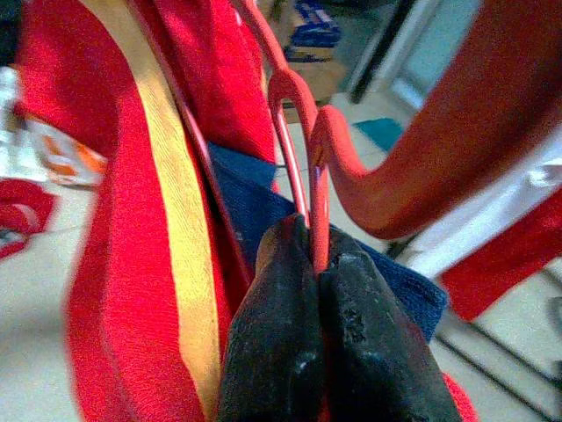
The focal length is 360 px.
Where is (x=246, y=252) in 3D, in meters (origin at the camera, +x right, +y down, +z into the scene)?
(-0.012, 0.015, 0.119)

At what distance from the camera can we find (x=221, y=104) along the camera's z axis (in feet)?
0.439

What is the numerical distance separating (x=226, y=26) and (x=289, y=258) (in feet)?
0.317

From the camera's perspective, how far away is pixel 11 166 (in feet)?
3.213

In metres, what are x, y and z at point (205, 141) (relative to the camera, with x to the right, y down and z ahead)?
(-0.030, -0.026, 0.140)

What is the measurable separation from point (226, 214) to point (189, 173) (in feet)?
0.071

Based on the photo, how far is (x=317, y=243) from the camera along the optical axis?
0.077m

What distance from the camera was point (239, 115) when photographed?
13.5cm

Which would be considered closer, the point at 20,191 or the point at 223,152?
the point at 223,152

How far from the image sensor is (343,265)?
0.228 ft

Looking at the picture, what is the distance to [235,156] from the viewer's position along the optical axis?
0.454 feet

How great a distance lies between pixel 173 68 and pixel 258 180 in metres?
0.058

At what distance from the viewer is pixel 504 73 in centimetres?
4.8

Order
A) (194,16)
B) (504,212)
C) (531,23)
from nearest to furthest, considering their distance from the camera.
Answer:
1. (531,23)
2. (194,16)
3. (504,212)

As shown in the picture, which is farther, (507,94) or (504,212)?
(504,212)

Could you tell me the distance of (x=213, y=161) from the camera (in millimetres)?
134

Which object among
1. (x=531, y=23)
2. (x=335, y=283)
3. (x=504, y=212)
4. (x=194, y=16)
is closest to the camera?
(x=531, y=23)

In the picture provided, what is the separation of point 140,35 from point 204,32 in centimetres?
3.6

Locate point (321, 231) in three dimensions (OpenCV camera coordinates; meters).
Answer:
(0.009, 0.005, 0.079)

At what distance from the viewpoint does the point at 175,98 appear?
0.141 m

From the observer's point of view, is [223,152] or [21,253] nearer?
[223,152]

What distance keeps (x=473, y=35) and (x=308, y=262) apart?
4.8 centimetres
